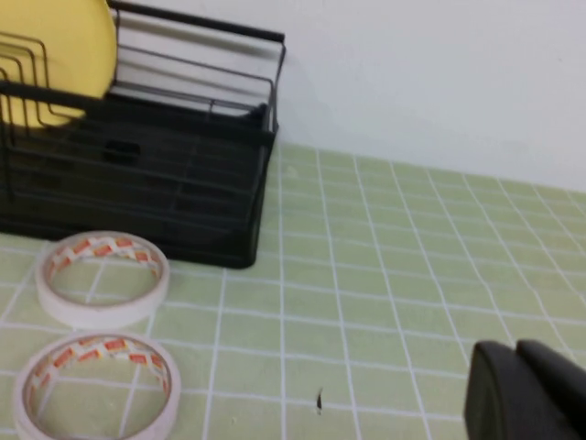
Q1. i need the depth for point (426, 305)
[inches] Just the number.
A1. 19.1

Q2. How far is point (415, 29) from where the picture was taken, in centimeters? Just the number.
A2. 63.6

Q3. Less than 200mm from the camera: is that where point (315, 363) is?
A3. No.

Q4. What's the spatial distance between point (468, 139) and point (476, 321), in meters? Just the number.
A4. 0.310

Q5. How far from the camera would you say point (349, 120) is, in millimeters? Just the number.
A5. 696

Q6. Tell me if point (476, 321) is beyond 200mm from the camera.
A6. Yes.

